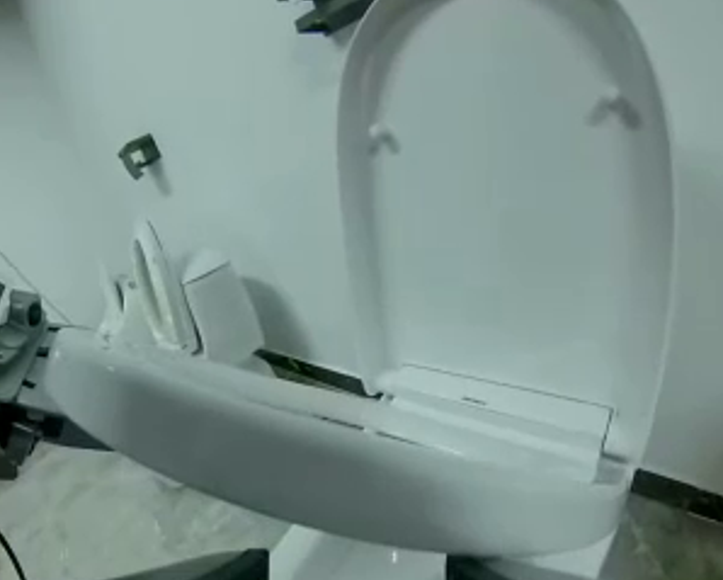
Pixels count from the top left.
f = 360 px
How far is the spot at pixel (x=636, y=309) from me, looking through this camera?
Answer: Roughly 33.2 cm
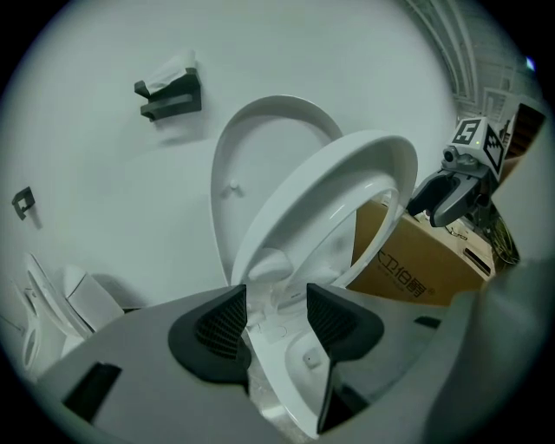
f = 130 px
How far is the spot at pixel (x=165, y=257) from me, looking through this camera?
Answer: Roughly 49.0 cm
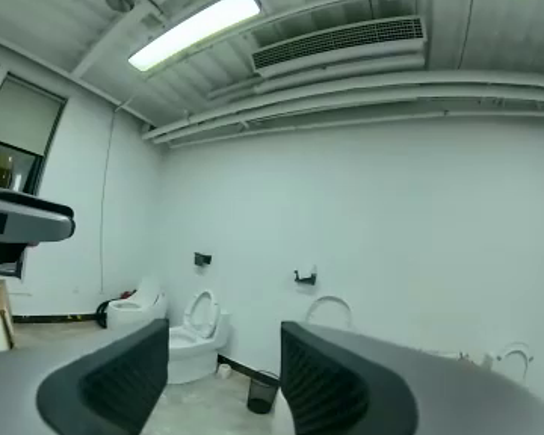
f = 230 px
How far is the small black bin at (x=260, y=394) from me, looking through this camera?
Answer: Roughly 145.1 cm
